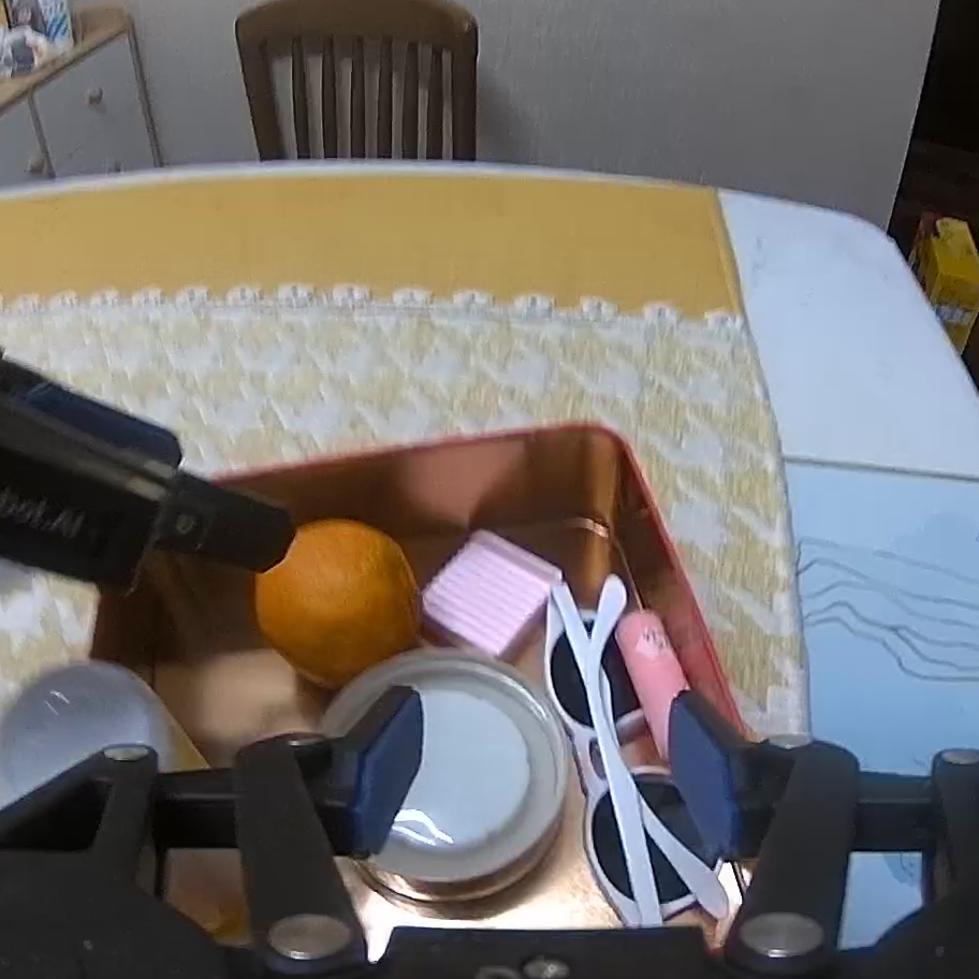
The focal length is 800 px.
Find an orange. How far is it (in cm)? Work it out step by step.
Position in the image: (336, 603)
Edges: (265, 636), (406, 560)
Size in pixels = sqrt((406 - 265)**2 + (636 - 560)**2) = 160 px
Actual size ~ 5.2 cm
Distance = focal length * actual size / size in pixels = 800 * 5.2 / 160 = 26.0 cm
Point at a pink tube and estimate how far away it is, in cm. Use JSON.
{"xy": [640, 632], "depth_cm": 26.1}
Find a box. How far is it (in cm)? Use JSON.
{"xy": [944, 260], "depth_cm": 135.4}
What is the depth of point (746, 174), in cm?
119.3
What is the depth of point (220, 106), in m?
1.139
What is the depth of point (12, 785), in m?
0.127
